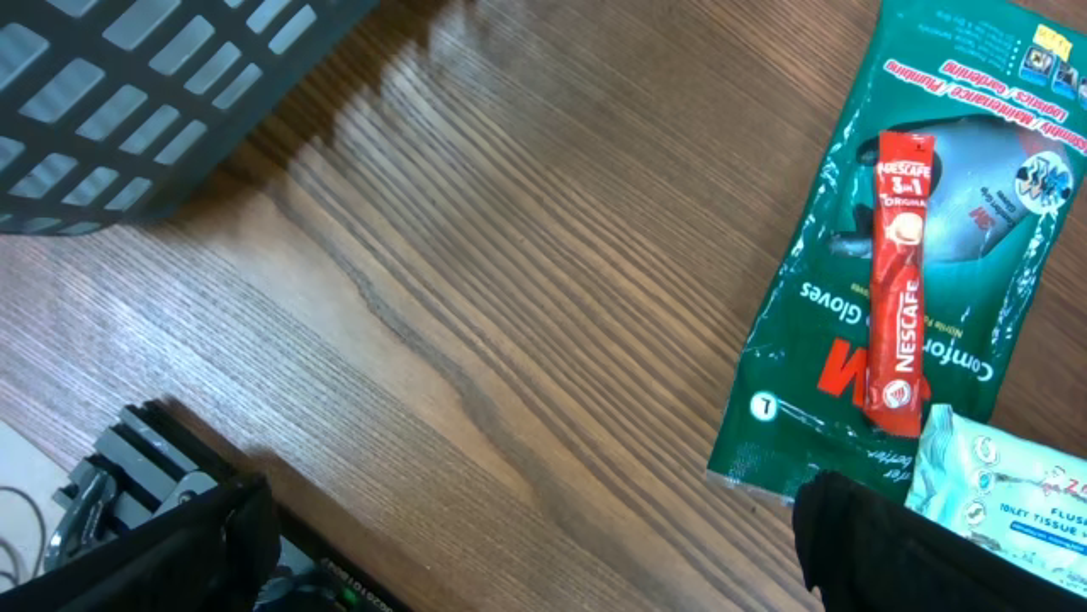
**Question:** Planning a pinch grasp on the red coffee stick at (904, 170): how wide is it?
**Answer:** 2.3 centimeters

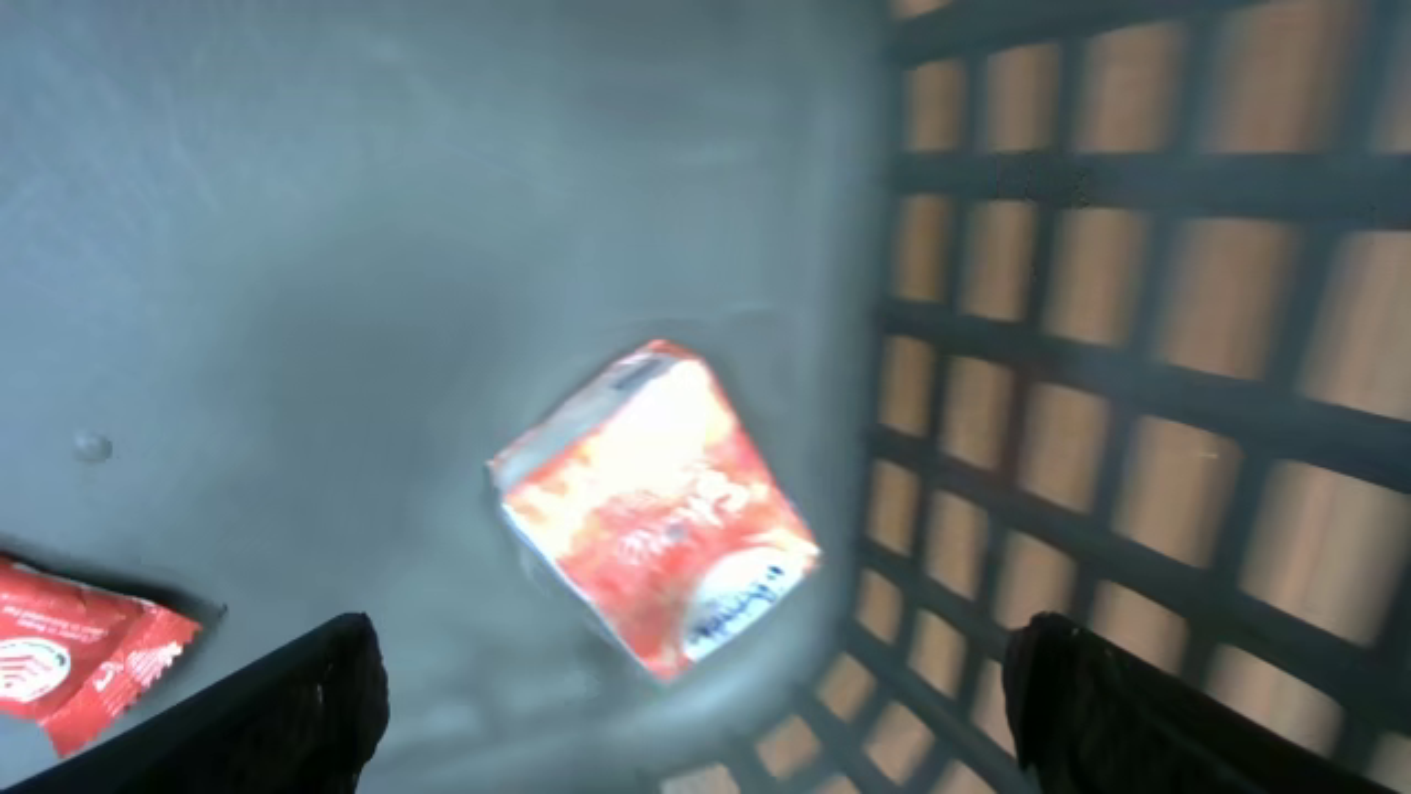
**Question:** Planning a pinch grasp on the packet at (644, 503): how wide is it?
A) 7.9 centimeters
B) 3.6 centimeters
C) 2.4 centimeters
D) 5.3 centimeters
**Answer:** D

